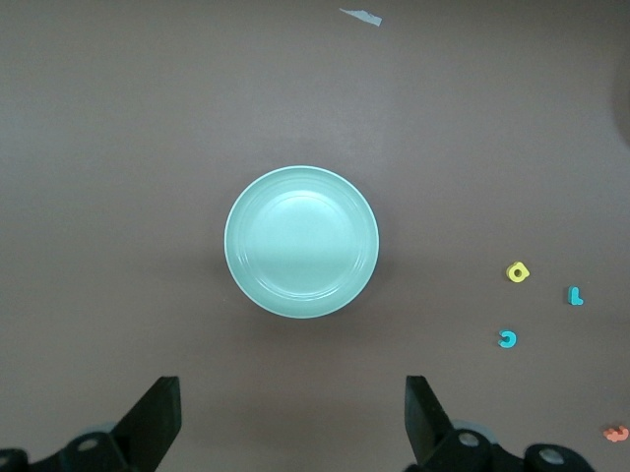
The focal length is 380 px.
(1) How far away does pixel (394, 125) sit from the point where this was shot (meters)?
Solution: approx. 0.496 m
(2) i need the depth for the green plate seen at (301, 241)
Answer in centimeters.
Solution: approx. 50.8 cm
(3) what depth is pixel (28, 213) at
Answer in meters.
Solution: approx. 0.506 m
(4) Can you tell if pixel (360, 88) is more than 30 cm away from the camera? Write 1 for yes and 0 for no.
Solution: 1
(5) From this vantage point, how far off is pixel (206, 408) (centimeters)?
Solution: approx. 54.2 cm
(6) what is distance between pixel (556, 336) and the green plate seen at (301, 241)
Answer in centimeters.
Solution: approx. 38.4 cm
